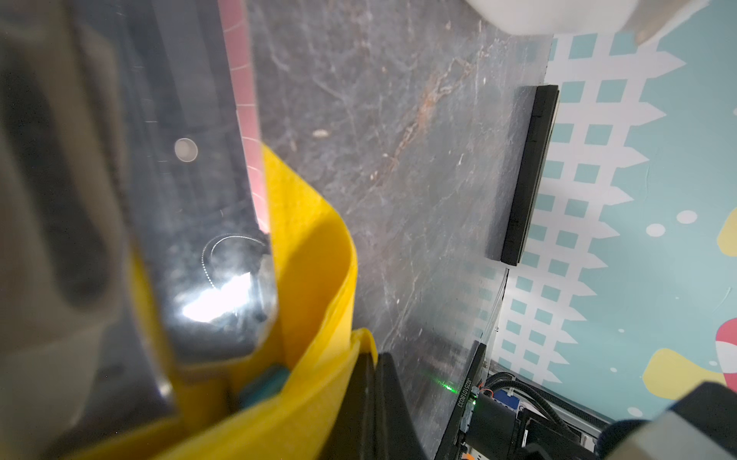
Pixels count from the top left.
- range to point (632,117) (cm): 39.1
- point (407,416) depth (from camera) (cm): 6.6
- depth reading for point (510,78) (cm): 20.5
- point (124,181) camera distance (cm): 3.4
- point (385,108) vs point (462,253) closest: point (385,108)
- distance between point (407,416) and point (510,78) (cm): 23.1
